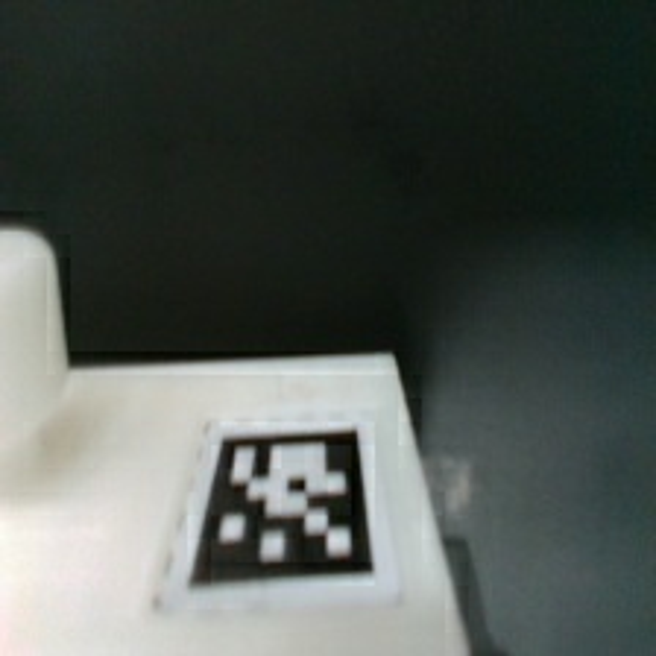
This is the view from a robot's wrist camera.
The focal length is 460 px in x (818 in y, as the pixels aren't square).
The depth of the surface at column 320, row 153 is 8.6 centimetres.
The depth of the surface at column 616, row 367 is 9.3 centimetres.
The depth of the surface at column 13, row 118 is 8.7 centimetres.
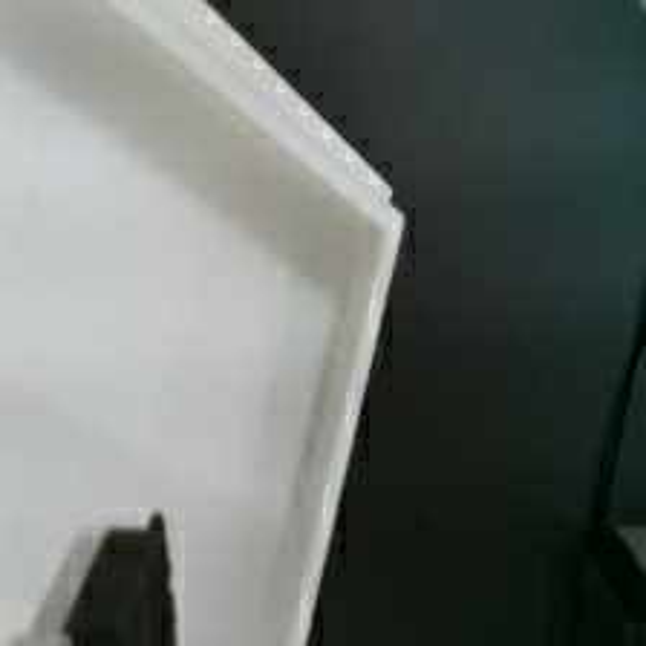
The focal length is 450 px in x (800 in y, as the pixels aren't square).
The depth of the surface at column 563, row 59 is 27.6 centimetres.
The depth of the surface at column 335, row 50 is 23.4 centimetres.
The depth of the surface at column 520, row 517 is 29.6 centimetres.
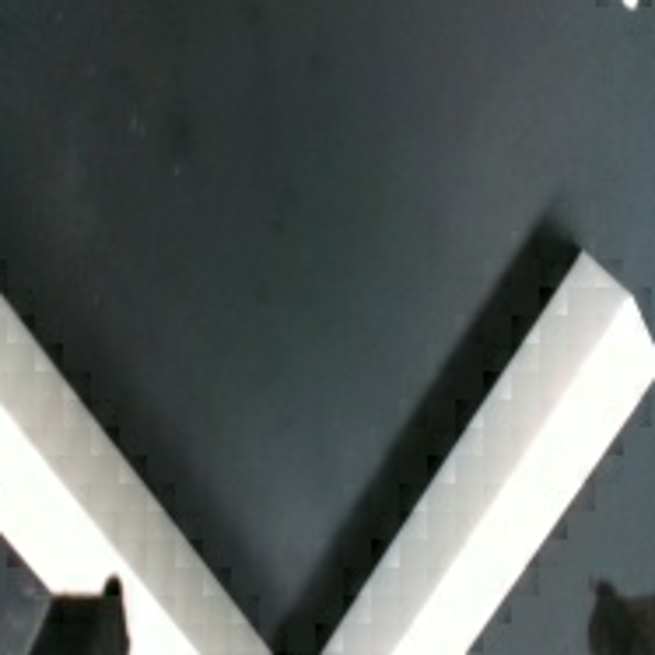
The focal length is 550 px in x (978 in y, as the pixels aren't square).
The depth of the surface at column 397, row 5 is 18.4 centimetres.
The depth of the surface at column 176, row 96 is 18.1 centimetres.
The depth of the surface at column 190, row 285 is 19.4 centimetres.
